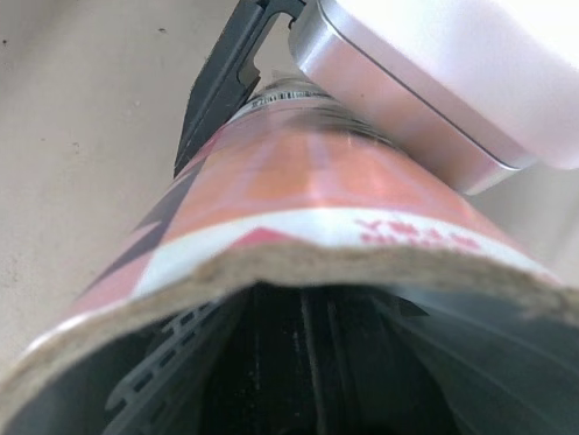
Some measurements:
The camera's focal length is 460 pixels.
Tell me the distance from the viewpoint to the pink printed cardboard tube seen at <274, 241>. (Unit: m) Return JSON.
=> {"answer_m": 0.05}
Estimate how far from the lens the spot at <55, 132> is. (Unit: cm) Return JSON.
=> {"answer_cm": 18}
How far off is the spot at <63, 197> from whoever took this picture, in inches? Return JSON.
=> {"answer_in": 7}
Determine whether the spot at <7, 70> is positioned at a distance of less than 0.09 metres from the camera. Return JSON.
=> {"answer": false}
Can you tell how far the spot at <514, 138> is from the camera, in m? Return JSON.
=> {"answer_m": 0.07}
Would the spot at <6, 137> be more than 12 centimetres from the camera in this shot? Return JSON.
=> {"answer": true}
